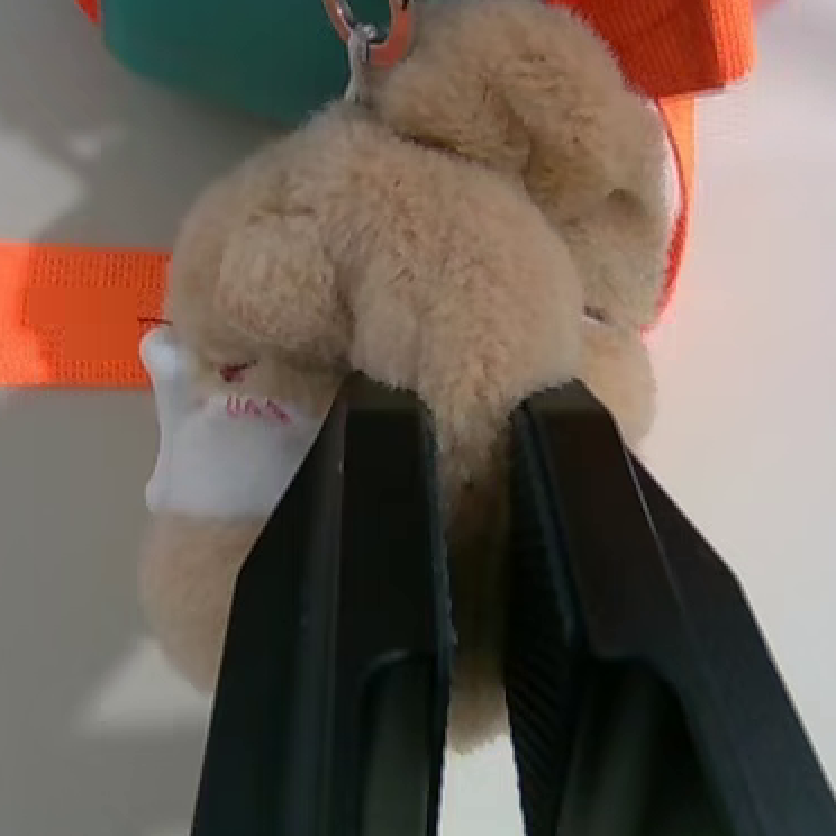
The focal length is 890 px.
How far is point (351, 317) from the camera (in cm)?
9.1
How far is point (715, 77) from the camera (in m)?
0.138
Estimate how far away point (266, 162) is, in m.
0.101
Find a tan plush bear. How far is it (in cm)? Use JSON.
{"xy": [450, 239], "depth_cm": 8.7}
